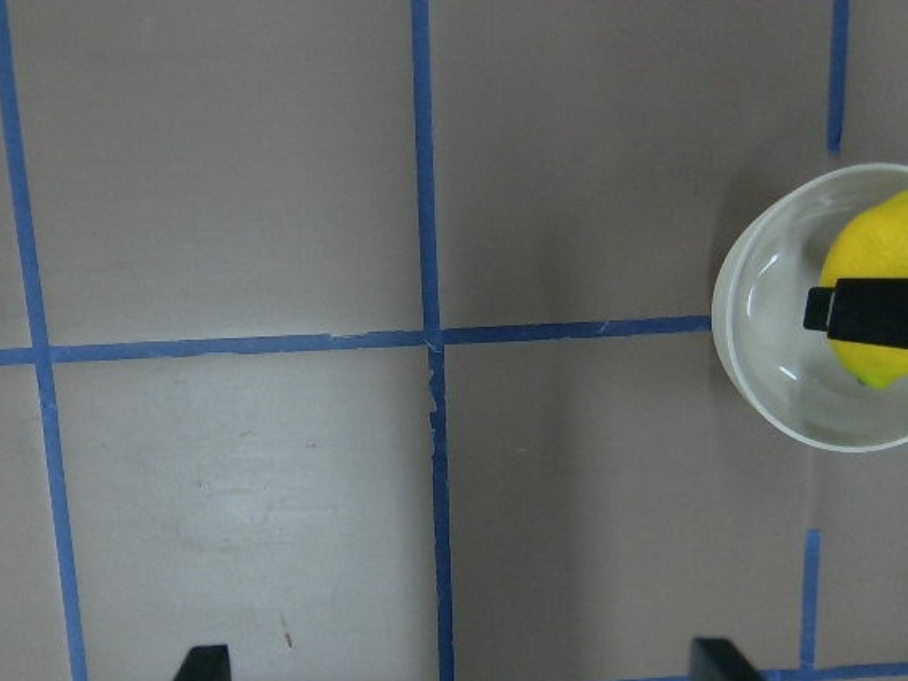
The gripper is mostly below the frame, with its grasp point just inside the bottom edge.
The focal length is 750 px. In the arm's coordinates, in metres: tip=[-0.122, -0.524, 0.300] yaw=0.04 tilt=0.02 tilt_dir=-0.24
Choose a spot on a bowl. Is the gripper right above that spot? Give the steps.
Bowl: at (781, 363)
Going straight down, the gripper lands at: (409, 422)
Offset right in the image ≈ 0.226 m
Offset up in the image ≈ 0.033 m
Image right, in the arm's axes = (cos(yaw), sin(yaw)) = (cos(0.04), sin(0.04)) = (0.999, 0.040)
Image up, in the arm's axes = (-sin(yaw), cos(yaw)) = (-0.040, 0.999)
Move = offset right × image right + offset up × image up = 0.226 × (0.999, 0.040) + 0.033 × (-0.040, 0.999) = (0.224, 0.042) m
New position = tip + move = (-0.122, -0.524) + (0.224, 0.042) = (0.102, -0.482) m
Distance to move = √(0.224² + 0.042²) = 0.228 m
Lined up (within 0.02 m)? 0.228 ≥ 0.02, so no
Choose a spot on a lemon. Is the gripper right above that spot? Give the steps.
Lemon: at (870, 248)
Going straight down, the gripper lands at: (409, 422)
Offset right in the image ≈ 0.244 m
Offset up in the image ≈ 0.098 m
Image right, in the arm's axes = (cos(yaw), sin(yaw)) = (cos(0.04), sin(0.04)) = (0.999, 0.040)
Image up, in the arm's axes = (-sin(yaw), cos(yaw)) = (-0.040, 0.999)
Move = offset right × image right + offset up × image up = 0.244 × (0.999, 0.040) + 0.098 × (-0.040, 0.999) = (0.240, 0.108) m
New position = tip + move = (-0.122, -0.524) + (0.240, 0.108) = (0.118, -0.416) m
Distance to move = √(0.240² + 0.108²) = 0.263 m
Lined up (within 0.02 m)? 0.263 ≥ 0.02, so no
